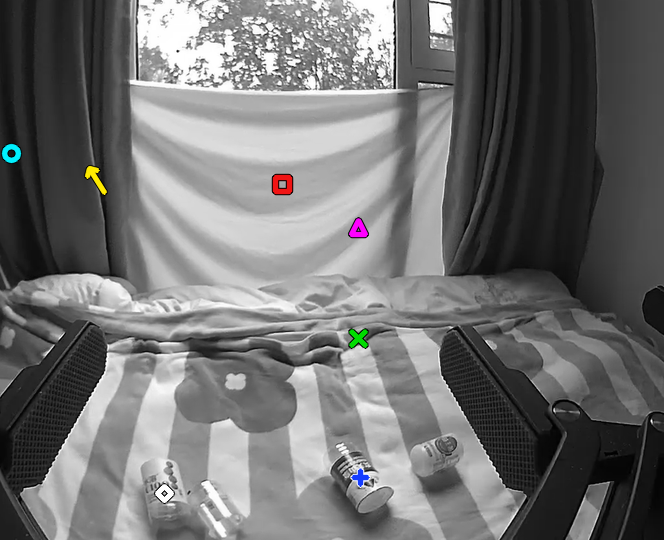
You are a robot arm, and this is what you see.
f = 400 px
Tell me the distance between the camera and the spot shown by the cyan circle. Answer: About 35 inches.
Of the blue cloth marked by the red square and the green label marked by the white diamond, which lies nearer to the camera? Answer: The green label.
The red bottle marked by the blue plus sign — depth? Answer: About 23 inches.
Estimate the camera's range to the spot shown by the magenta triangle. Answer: About 54 inches.
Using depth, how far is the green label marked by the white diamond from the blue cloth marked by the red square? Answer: About 38 inches.
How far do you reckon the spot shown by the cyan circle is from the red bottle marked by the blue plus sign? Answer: About 49 inches.
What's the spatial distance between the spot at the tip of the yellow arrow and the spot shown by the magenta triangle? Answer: About 35 inches.
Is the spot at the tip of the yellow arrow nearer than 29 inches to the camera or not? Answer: No.
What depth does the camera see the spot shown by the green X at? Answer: About 37 inches.
